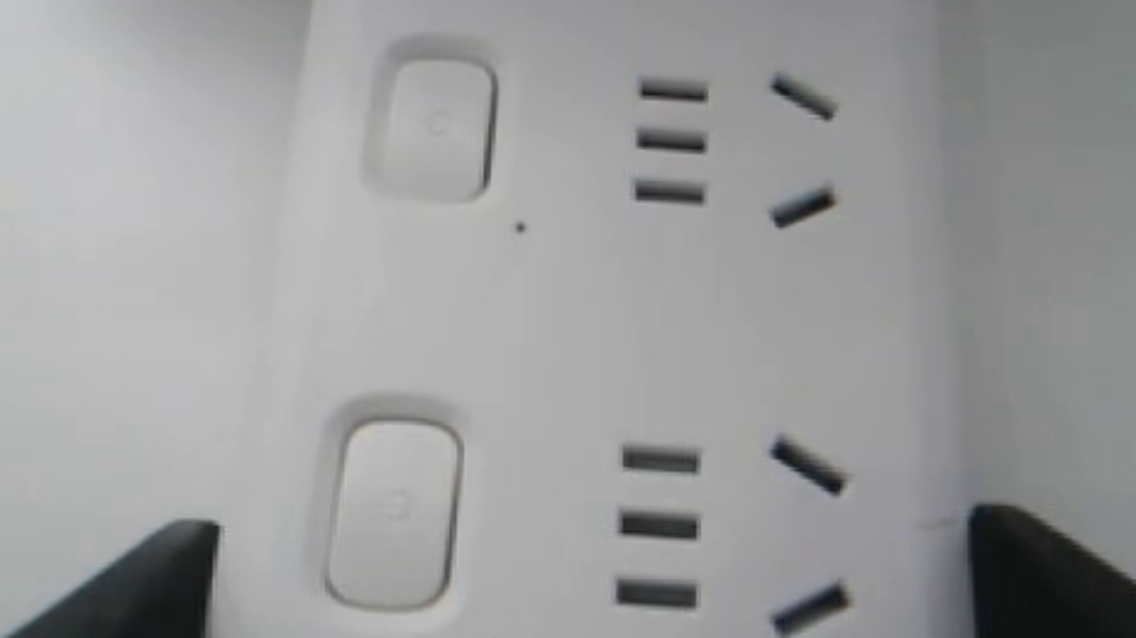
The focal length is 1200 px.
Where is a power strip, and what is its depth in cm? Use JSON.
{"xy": [614, 629], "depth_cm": 10.2}
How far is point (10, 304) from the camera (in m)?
0.155
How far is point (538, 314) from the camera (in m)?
0.113
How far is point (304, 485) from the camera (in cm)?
10.7
